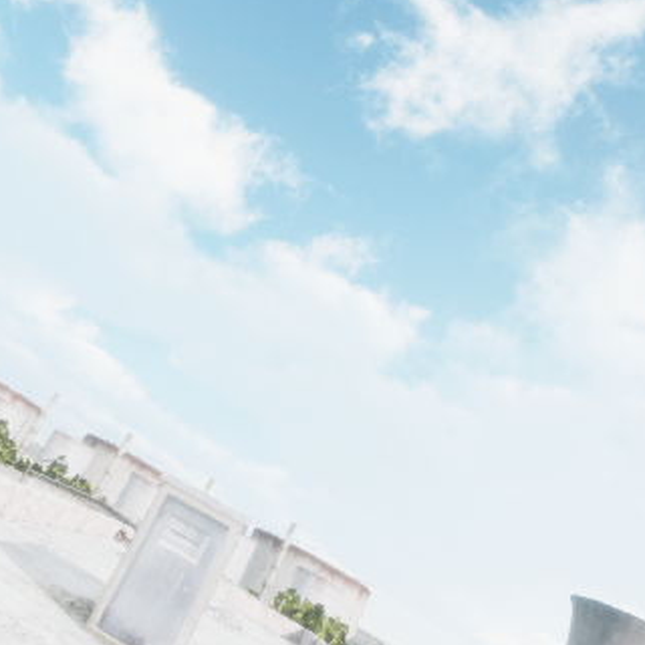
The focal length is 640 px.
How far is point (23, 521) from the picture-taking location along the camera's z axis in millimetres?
17214

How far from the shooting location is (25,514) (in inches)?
676

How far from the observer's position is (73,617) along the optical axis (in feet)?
30.8

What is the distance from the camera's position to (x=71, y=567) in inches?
554

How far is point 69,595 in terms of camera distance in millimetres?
10602

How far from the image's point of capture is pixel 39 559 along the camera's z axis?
12.6 meters

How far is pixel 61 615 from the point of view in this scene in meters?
9.05

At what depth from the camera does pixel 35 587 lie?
9835 mm
